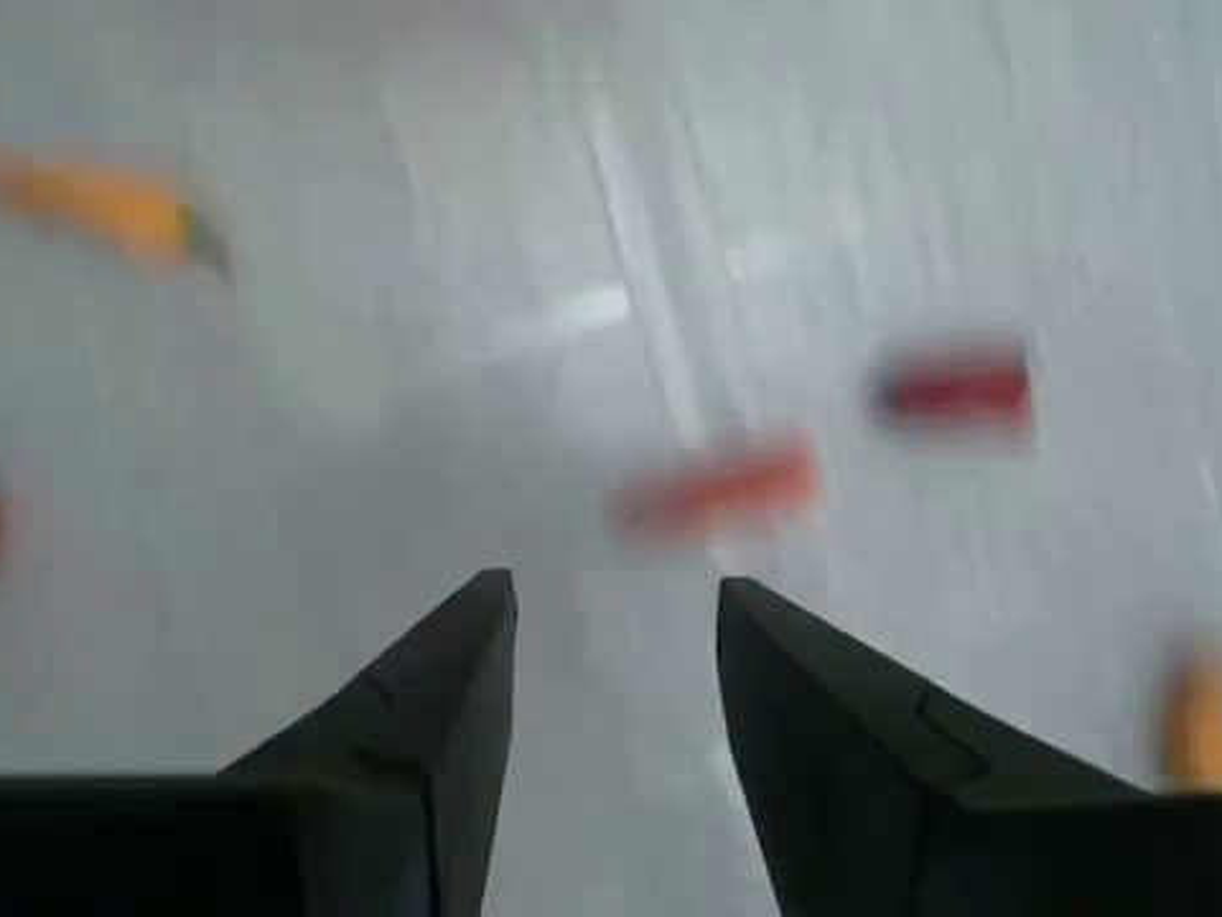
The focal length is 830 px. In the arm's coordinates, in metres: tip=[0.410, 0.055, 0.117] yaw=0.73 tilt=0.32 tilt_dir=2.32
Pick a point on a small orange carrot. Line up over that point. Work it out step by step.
Small orange carrot: pixel (110, 202)
Where the gripper would land: (586, 515)
Gap right in the picture ≈ -0.118 m
Gap up in the picture ≈ 0.079 m
Picture right, in the arm's axes = (cos(yaw), sin(yaw)) = (cos(0.73), sin(0.73)) = (0.745, 0.667)
Picture up, in the arm's axes = (-sin(yaw), cos(yaw)) = (-0.667, 0.745)
Move = gap right × picture right + gap up × picture up = -0.118 × (0.745, 0.667) + 0.079 × (-0.667, 0.745) = (-0.141, -0.020) m
New position = tip + move = (0.410, 0.055) + (-0.141, -0.020) = (0.269, 0.035) m
Length of the move = √((-0.141)² + (-0.020)²) = 0.142 m
Lined up to begin with (within 0.02 m)? 0.142 ≥ 0.02, so no
